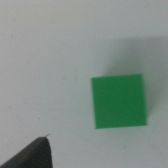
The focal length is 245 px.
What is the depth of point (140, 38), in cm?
27.3
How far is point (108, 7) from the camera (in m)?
0.28
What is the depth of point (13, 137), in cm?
28.2
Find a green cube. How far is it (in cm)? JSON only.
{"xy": [119, 99], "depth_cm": 22.3}
